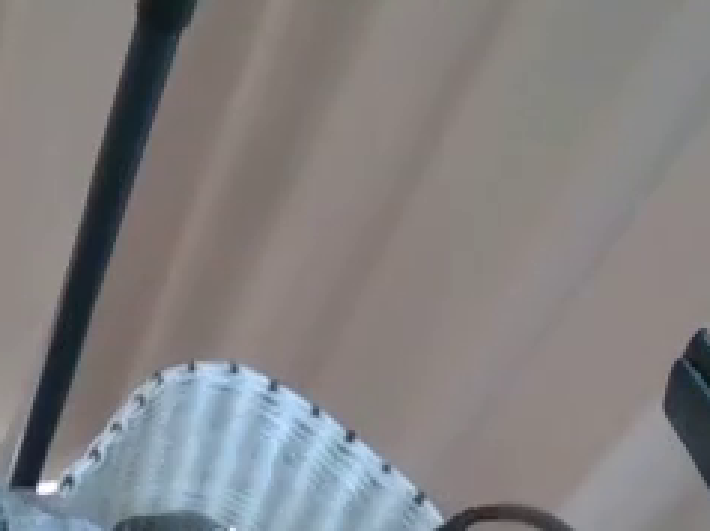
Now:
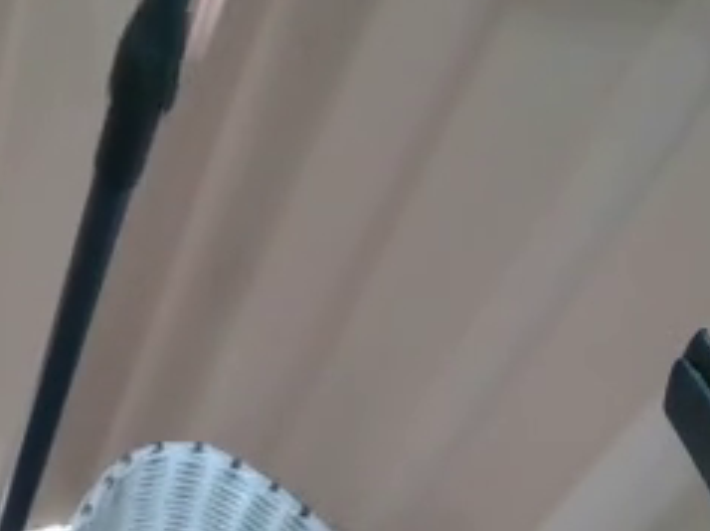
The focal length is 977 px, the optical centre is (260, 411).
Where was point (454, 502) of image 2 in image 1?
[491, 448]
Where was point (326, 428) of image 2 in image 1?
[357, 367]
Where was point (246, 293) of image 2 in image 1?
[275, 218]
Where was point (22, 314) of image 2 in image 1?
[37, 243]
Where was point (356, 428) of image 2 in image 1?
[389, 367]
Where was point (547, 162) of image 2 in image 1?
[604, 65]
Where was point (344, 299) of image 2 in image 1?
[380, 224]
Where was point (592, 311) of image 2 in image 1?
[646, 233]
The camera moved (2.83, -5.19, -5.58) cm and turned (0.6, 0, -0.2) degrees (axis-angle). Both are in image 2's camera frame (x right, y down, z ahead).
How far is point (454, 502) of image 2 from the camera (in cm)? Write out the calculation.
In image 1: (491, 448)
Lens distortion: small
With the camera's turn undone = (491, 448) rotated by (-0.6, 0, 0.2) degrees = (491, 459)
Shift in y = 459 − 502 = -43 px
Pixels from centre = 459 − 411 = 48 px
Depth = (focal length × move down − pixels from centre × move ahead) / shift = (977 × (-5.19) − 48 × (-5.58)) / (-43) = (-5070.63 − (-267.84)) / (-43) = -4802.79 / (-43) = 111.7 cm
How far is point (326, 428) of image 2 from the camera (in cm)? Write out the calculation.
In image 1: (357, 367)
Lens distortion: small
With the camera's turn undone = (357, 367) rotated by (-0.6, 0, 0.2) degrees = (357, 378)
Shift in y = 378 − 428 = -50 px
Pixels from centre = 378 − 411 = -33 px
Depth = (focal length × move down − pixels from centre × move ahead) / shift = (977 × (-5.19) − (-33) × (-5.58)) / (-50) = (-5070.63 − 184.14) / (-50) = -5254.77 / (-50) = 105.1 cm
